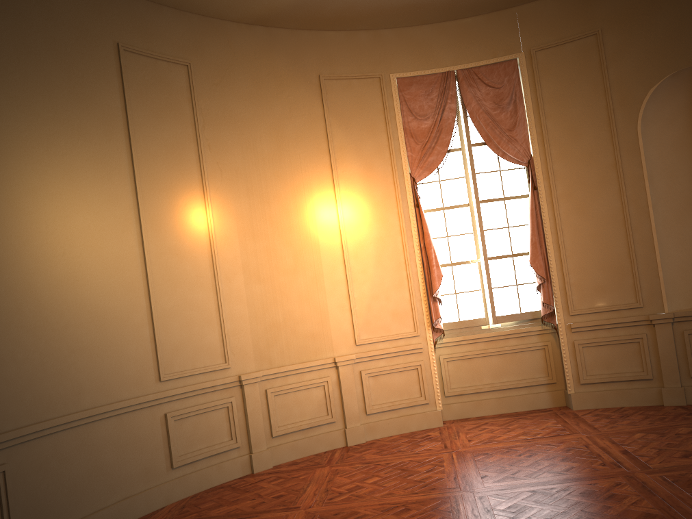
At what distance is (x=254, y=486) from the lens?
16.3ft

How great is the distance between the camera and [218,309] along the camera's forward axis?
550 centimetres

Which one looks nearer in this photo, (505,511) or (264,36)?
(505,511)

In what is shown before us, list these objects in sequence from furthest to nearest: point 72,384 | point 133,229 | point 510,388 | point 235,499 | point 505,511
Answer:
1. point 510,388
2. point 133,229
3. point 235,499
4. point 72,384
5. point 505,511

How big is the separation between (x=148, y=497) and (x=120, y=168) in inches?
102

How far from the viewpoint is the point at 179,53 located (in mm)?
5658

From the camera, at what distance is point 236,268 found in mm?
5680

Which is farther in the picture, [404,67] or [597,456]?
[404,67]

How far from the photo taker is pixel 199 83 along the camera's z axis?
18.9 feet

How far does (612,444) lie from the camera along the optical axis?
4.65 meters

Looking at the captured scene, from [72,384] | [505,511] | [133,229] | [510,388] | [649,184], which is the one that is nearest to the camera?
[505,511]

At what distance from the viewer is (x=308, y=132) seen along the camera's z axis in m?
6.28

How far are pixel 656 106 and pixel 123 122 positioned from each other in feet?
16.3

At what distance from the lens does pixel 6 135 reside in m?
4.16

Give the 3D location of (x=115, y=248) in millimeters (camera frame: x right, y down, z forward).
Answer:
(-1802, -80, 4843)

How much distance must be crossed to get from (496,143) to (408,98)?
105 cm

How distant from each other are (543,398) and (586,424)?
0.98 meters

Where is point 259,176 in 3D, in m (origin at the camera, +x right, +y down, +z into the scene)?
(-0.83, -0.80, 5.97)

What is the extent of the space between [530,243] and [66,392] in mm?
4460

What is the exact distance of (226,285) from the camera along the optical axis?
560cm

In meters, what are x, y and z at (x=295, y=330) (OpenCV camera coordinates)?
(-0.49, 0.69, 5.92)

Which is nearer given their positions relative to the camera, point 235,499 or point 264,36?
point 235,499

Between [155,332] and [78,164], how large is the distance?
4.63 ft
